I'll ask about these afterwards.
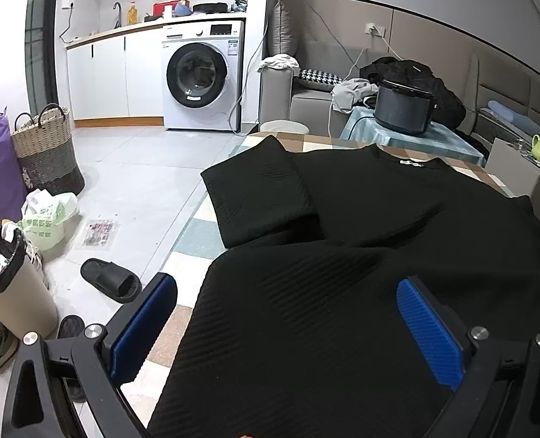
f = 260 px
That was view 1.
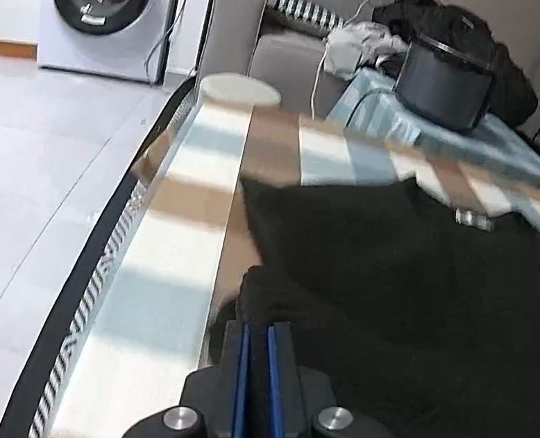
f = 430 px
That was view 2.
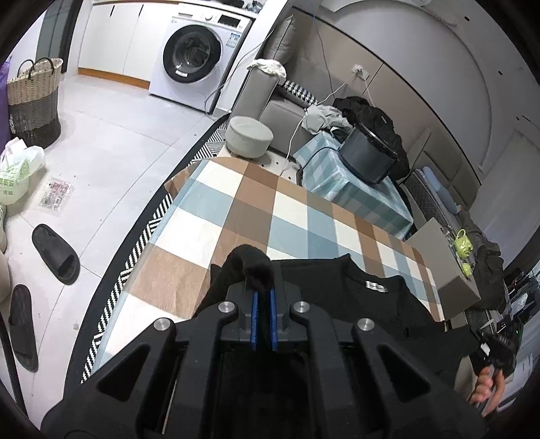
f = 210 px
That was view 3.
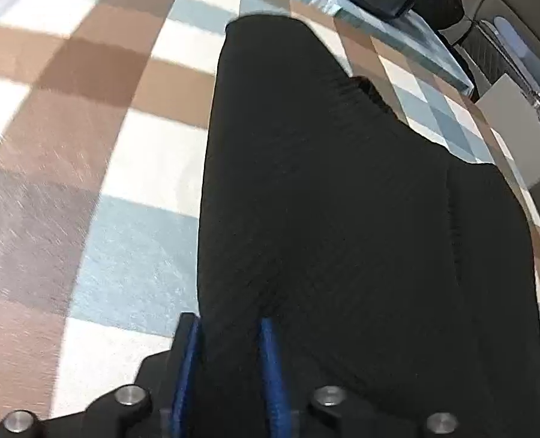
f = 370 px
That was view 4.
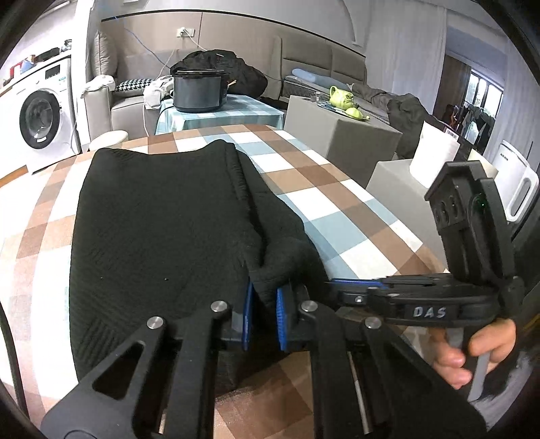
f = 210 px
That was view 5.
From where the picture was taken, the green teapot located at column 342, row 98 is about 2.7 ft away.
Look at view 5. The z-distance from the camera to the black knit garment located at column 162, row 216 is 0.8 ft.
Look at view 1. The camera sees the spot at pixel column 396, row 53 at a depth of 7.5 ft.
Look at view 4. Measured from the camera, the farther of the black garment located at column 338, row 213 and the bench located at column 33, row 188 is the black garment.
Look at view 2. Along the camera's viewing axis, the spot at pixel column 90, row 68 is 6.7 ft out.
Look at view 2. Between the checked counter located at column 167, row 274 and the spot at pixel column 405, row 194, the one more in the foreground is the checked counter located at column 167, row 274.
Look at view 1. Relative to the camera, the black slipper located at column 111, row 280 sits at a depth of 3.3 ft.
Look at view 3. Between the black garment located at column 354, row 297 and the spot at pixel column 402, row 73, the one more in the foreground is the black garment located at column 354, row 297.
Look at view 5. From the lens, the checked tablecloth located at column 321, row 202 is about 1.1 ft away.
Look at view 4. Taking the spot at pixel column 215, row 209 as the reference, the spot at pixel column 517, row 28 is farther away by 6.2 ft.
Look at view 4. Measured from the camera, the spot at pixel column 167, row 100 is 0.8 ft away.
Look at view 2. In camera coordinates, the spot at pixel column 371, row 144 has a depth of 2.1 ft.
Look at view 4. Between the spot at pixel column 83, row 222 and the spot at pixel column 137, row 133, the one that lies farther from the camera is the spot at pixel column 137, row 133.
